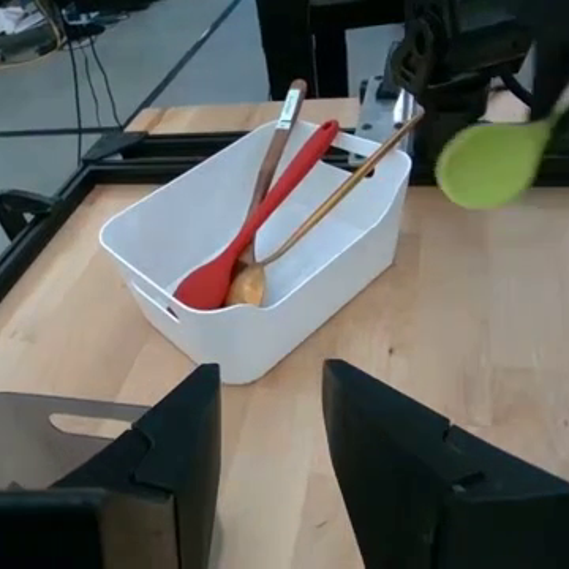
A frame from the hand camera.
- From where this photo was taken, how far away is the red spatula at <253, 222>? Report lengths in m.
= 0.370
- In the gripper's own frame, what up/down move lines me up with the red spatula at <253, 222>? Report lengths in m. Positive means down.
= 0.025
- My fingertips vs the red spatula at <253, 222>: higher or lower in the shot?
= lower
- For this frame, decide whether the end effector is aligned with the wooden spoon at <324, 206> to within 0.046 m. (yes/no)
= no
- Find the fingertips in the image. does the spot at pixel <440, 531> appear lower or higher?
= lower
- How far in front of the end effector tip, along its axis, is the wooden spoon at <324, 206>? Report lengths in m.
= 0.251
